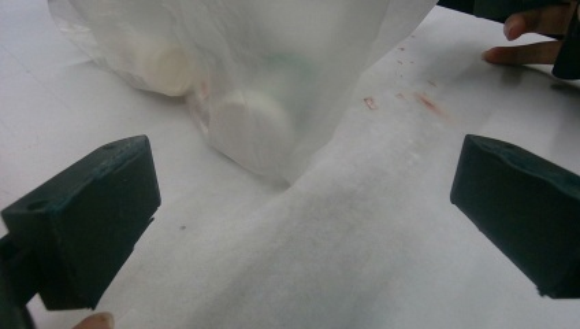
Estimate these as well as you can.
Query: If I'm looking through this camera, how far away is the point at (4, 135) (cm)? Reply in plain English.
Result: Depth: 16cm.
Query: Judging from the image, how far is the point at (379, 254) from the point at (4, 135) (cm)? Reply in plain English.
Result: About 21cm.
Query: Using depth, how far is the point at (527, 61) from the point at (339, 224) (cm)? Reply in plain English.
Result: The distance is about 26cm.
